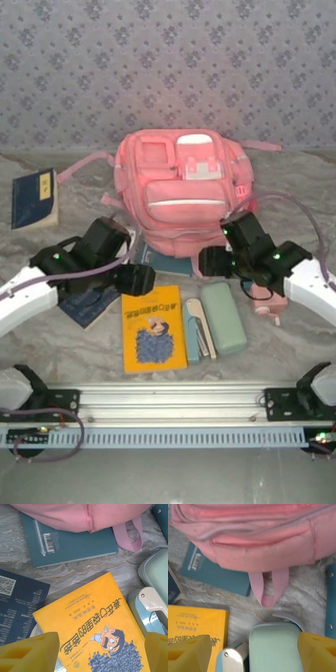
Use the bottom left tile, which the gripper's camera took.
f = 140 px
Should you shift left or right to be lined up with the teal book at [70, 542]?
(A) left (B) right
A
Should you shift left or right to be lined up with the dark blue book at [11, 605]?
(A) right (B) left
B
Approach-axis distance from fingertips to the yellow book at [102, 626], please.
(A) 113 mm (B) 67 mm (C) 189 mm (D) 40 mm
A
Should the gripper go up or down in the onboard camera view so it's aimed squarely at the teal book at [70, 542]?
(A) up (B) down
A
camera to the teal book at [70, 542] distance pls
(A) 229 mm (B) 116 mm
A
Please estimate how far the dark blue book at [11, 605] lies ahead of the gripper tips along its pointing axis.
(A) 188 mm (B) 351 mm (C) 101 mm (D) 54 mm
C
